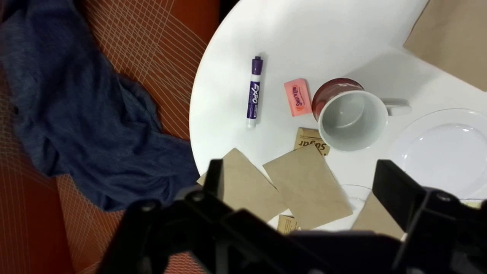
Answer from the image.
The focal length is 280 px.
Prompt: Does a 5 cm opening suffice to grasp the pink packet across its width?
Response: Yes.

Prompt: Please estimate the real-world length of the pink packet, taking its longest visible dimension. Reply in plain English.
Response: It measures roughly 6 cm.

